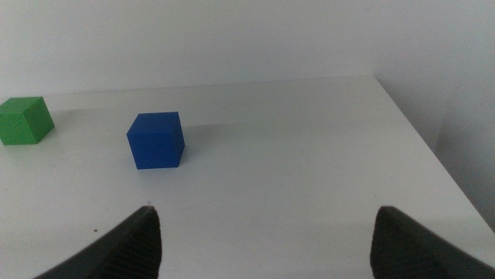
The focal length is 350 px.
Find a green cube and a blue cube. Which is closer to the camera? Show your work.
Green cube: at (25, 121), depth ≈ 48.0 cm
Blue cube: at (155, 139), depth ≈ 40.4 cm
Depths: 40.4 < 48.0
Answer: blue cube
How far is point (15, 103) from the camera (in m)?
0.506
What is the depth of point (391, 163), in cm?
40.5
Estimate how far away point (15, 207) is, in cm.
38.2
